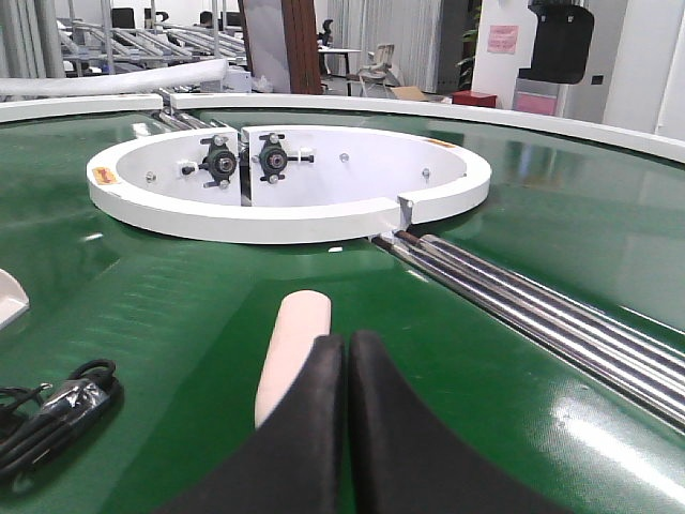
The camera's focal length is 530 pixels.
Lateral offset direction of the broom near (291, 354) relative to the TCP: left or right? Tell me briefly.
It's left for the broom near (291, 354).

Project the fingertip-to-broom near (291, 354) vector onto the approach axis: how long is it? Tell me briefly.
Approximately 17.9 centimeters.

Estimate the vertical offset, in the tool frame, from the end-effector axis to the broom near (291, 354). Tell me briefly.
Go 11.4 centimeters down.

